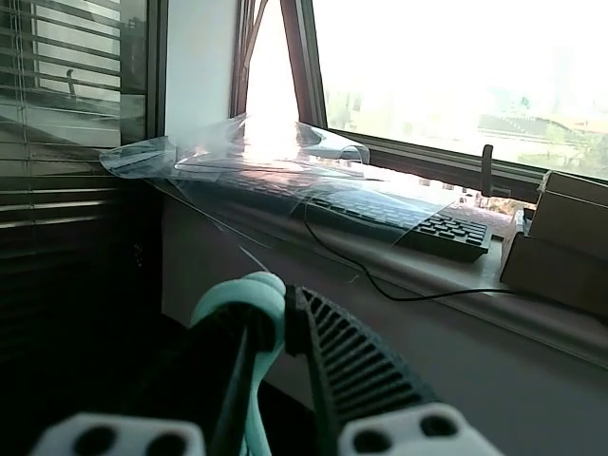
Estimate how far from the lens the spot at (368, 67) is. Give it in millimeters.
Estimated at 856 millimeters.
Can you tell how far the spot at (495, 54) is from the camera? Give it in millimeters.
The spot at (495, 54) sits about 732 millimeters away.
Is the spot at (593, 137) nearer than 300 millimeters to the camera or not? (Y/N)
N
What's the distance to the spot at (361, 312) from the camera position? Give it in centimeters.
Somewhere near 48.6 centimeters.
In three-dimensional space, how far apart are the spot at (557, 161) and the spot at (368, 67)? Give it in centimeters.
Roughly 38.2 centimeters in a straight line.
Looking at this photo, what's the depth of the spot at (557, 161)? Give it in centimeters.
Around 73.1 centimeters.
